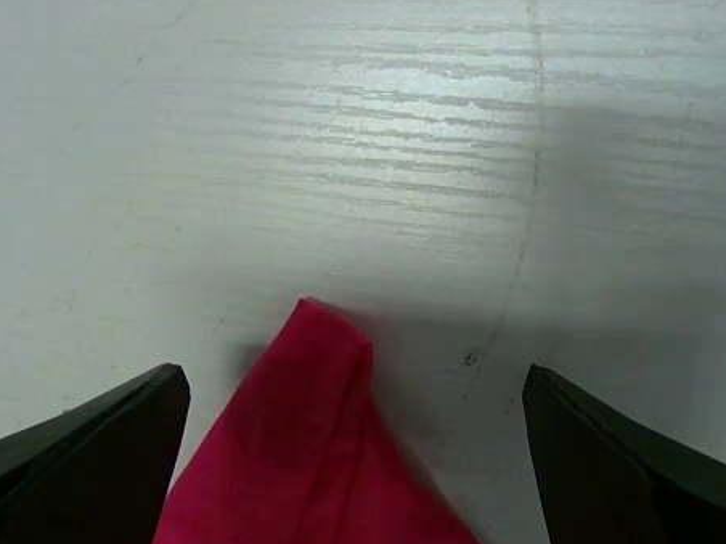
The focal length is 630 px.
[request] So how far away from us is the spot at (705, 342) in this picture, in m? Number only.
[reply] 0.138
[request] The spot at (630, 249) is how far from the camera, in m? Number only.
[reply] 0.139
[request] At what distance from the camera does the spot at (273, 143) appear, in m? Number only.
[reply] 0.157
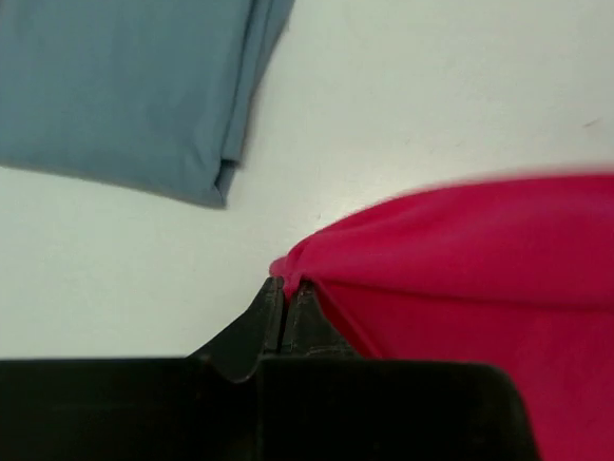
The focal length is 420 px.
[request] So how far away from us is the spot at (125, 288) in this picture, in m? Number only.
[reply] 0.338
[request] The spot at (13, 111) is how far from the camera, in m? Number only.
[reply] 0.353
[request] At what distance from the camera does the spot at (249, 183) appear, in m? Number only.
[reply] 0.328
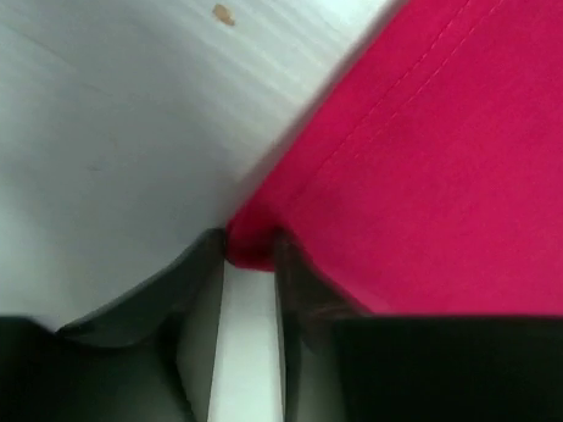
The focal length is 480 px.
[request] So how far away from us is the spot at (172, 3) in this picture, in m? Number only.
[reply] 0.106
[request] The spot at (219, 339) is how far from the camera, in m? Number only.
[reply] 0.177
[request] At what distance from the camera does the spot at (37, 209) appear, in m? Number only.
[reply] 0.133
